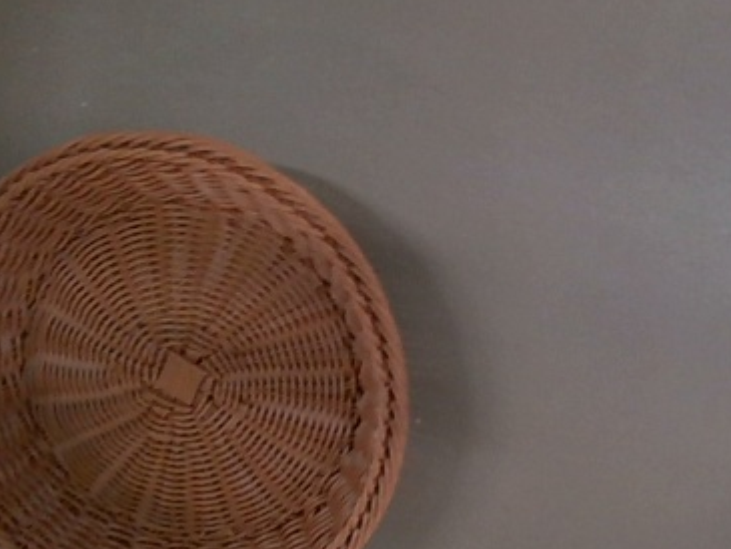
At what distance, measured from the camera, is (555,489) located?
1.533 ft

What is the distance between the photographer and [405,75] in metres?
0.465

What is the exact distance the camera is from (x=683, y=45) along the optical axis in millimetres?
429

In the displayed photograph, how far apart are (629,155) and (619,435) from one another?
169 millimetres

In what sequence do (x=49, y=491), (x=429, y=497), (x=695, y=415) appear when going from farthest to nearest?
(x=49, y=491), (x=429, y=497), (x=695, y=415)

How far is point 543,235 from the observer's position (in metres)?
0.455

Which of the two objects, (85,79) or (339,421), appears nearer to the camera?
(339,421)

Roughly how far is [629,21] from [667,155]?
3.10 inches

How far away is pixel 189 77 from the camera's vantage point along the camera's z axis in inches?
19.49

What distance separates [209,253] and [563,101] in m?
0.228

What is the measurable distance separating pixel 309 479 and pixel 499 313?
0.517 feet

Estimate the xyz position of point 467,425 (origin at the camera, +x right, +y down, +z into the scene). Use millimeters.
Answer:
(64, 94, 476)

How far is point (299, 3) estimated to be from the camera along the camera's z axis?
47.6cm

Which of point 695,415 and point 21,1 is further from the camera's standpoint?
point 21,1

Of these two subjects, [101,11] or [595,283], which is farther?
[101,11]

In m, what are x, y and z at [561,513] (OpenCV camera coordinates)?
(0.123, 0.150, 0.468)

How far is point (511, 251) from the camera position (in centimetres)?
46.0

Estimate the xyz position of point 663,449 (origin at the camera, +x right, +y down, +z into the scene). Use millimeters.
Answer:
(182, 107, 450)

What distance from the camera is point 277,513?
1.620 feet

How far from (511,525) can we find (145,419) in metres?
0.239

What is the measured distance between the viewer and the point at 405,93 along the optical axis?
18.36 inches

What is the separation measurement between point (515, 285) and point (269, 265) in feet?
0.484

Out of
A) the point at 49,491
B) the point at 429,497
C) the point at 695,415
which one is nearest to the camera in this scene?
the point at 695,415
